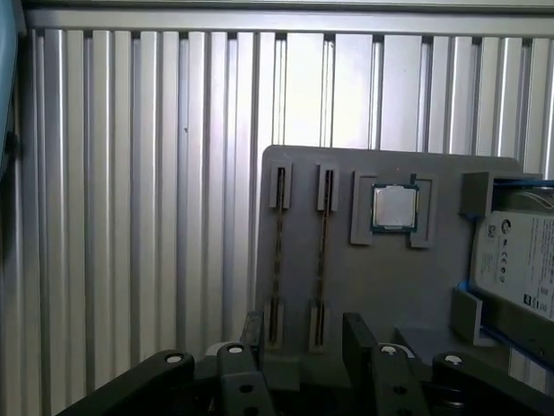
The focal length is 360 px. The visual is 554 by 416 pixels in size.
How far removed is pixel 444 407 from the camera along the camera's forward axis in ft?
0.33

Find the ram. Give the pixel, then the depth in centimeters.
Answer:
[278, 254], 28.6 centimeters

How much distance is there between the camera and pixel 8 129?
0.907 feet

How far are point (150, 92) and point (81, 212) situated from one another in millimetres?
116

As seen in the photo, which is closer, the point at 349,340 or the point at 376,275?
the point at 349,340

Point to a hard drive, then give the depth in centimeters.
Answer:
[530, 264], 21.4 centimeters

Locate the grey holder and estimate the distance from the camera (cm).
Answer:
(386,291), 28.7 cm

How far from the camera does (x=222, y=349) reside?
0.11 metres

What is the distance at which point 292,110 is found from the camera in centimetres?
28.9

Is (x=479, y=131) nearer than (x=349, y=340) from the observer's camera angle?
No

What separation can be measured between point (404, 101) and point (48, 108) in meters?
0.29

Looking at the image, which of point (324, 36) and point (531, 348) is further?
point (324, 36)

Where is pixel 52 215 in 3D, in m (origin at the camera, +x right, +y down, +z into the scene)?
(-0.191, 0.006, 0.300)

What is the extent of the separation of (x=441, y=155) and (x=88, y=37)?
305 millimetres

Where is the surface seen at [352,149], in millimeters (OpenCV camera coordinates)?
(60, -46, 283)

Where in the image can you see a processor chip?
(394,208)

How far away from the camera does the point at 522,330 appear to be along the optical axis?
218 mm

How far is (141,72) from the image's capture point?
0.959 ft

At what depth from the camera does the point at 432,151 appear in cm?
28.6

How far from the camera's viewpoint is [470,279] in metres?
0.28

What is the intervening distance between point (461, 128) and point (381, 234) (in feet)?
0.35
